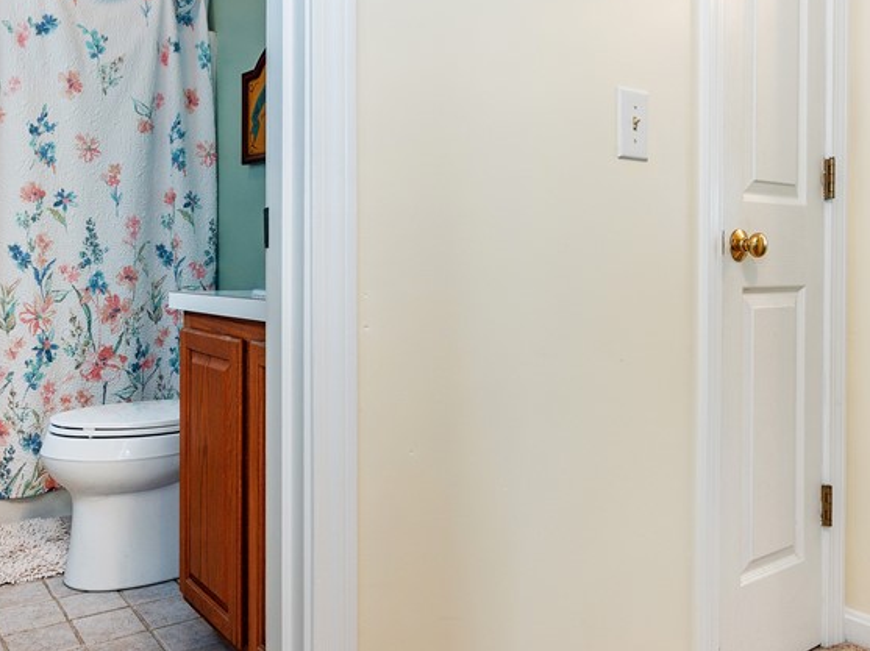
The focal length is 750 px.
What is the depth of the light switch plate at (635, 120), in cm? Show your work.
Endpoints: (633, 89), (633, 160)
Actual size ≈ 12.8 cm
Size in pixels = 160 − 89 = 71 px
Distance = focal length × actual size ÷ size in pixels = 750 × 12.8 ÷ 71 = 135.2 cm
